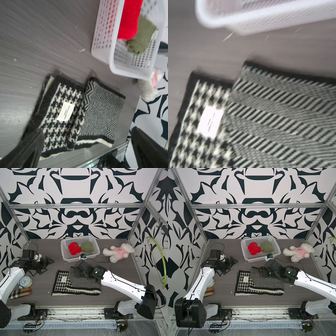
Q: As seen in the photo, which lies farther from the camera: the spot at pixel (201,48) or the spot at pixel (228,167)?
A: The spot at pixel (201,48).
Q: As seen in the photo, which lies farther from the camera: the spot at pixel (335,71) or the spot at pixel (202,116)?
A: The spot at pixel (202,116).
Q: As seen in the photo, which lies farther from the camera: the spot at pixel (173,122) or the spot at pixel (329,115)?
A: The spot at pixel (173,122).
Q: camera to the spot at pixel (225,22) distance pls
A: 24.6 centimetres.
